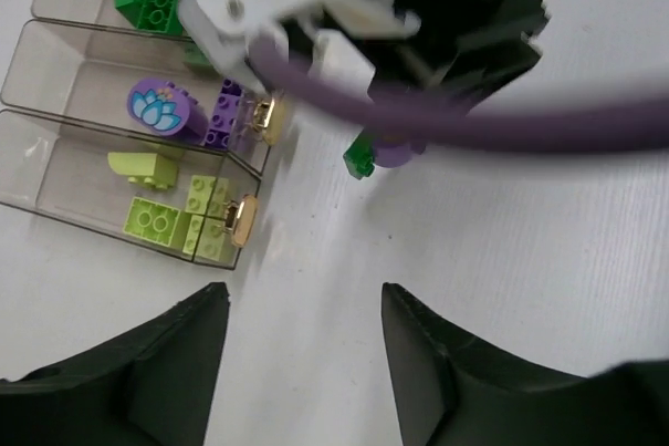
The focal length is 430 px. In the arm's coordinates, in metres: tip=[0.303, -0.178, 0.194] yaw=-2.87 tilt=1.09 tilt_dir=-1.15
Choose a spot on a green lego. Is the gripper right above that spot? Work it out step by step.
Green lego: pixel (156, 223)
Where the gripper would land: (378, 309)
Offset right in the picture ≈ -0.175 m
Offset up in the picture ≈ 0.070 m
Picture right, in the arm's axes = (cos(yaw), sin(yaw)) = (cos(-2.87), sin(-2.87)) = (-0.963, -0.268)
Picture up, in the arm's axes = (-sin(yaw), cos(yaw)) = (0.268, -0.963)
Move = offset right * picture right + offset up * picture up = -0.175 * (-0.963, -0.268) + 0.070 * (0.268, -0.963) = (0.187, -0.021) m
Goal = tip + move = (0.303, -0.178) + (0.187, -0.021) = (0.490, -0.199) m
Distance to move = sqrt(0.187^2 + (-0.021)^2) = 0.188 m
Lined up (within 0.02 m)? 0.188 >= 0.02, so no
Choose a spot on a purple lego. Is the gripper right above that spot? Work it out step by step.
Purple lego: pixel (164, 106)
Where the gripper would land: (378, 309)
Offset right in the picture ≈ -0.163 m
Offset up in the picture ≈ 0.164 m
Picture right, in the arm's axes = (cos(yaw), sin(yaw)) = (cos(-2.87), sin(-2.87)) = (-0.963, -0.268)
Picture up, in the arm's axes = (-sin(yaw), cos(yaw)) = (0.268, -0.963)
Move = offset right * picture right + offset up * picture up = -0.163 * (-0.963, -0.268) + 0.164 * (0.268, -0.963) = (0.201, -0.114) m
Goal = tip + move = (0.303, -0.178) + (0.201, -0.114) = (0.504, -0.292) m
Distance to move = sqrt(0.201^2 + (-0.114)^2) = 0.231 m
Lined up (within 0.02 m)? 0.231 >= 0.02, so no
